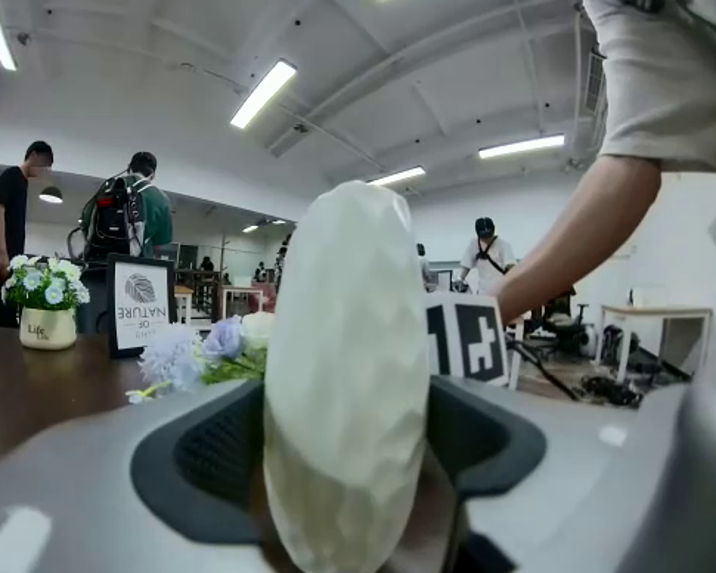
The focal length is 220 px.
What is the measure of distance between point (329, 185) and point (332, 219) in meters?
5.271

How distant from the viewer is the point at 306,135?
3060mm

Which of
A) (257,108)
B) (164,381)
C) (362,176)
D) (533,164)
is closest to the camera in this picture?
(164,381)

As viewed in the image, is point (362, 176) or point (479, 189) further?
point (362, 176)

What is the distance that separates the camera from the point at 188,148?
2.469 meters

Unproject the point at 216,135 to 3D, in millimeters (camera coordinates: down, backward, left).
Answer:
(-2466, -2740, 2297)

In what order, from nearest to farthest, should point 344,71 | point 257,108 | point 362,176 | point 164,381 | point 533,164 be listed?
1. point 164,381
2. point 257,108
3. point 344,71
4. point 533,164
5. point 362,176

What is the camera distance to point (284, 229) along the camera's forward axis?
5016mm

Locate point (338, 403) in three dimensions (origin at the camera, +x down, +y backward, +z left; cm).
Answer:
(4.4, -7.9, 0.7)

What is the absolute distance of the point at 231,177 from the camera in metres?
3.120

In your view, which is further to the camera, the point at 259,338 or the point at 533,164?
the point at 533,164

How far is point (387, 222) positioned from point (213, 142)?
13.820 feet

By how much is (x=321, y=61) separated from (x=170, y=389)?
11.108 ft

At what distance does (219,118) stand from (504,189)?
208.07 inches

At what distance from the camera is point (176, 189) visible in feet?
8.217

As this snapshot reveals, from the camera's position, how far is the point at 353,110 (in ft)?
9.061

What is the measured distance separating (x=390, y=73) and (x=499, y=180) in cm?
297.4

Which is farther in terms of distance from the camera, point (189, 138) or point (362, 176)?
point (362, 176)

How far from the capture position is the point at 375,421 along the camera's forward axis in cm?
8.0

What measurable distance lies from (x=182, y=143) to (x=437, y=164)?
4392mm

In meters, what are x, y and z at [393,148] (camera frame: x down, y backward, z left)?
(-2.567, -3.703, -0.700)

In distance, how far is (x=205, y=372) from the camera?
149 millimetres

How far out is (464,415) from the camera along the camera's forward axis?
0.081 meters
